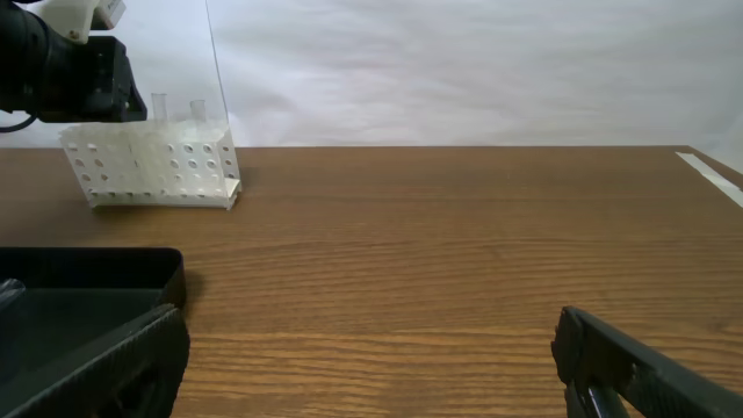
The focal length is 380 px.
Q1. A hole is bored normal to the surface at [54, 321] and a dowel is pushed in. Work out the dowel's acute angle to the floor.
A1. 89°

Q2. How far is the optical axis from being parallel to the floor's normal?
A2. 58°

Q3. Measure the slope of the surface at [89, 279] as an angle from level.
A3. 84°

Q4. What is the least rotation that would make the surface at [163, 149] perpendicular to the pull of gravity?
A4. 88°

